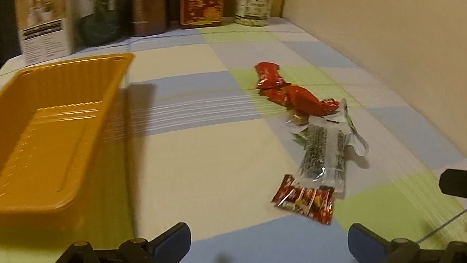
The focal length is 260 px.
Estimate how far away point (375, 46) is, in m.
0.479
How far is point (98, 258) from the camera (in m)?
0.077
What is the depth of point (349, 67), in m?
0.514
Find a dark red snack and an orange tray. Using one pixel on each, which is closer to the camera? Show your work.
Dark red snack: pixel (313, 203), depth ≈ 23.0 cm
Orange tray: pixel (52, 111), depth ≈ 28.9 cm
Depths: 23.0 < 28.9
Closer to the camera: dark red snack
